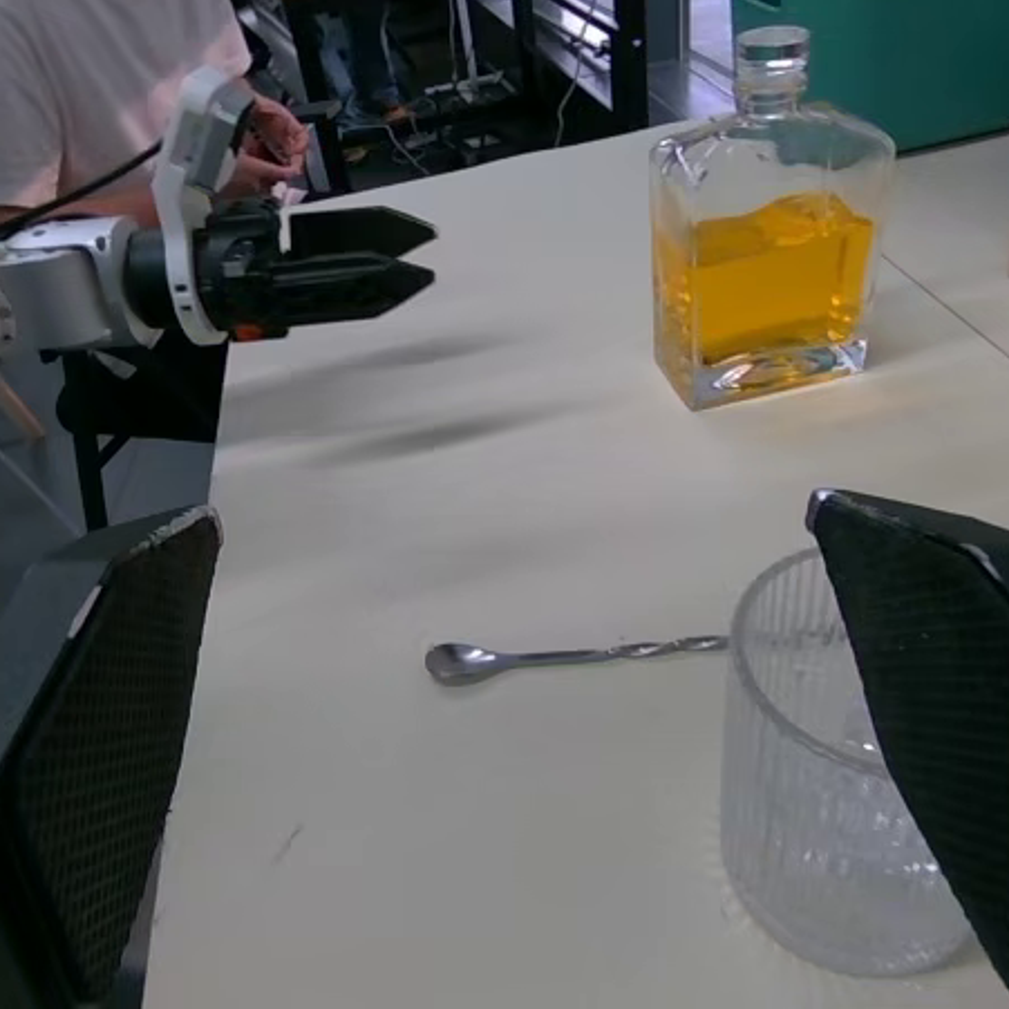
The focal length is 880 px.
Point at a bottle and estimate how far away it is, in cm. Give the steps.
Pixel: (770, 193)
Endpoints: (772, 27), (772, 390)
Apparent size = 390 - 27 = 363 px
Real size ≈ 15.7 cm
Distance from the camera = focal length × real size / apparent size = 880 × 15.7 / 363 = 38.1 cm
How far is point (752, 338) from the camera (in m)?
0.399
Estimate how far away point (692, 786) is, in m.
0.273
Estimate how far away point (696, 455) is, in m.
0.396
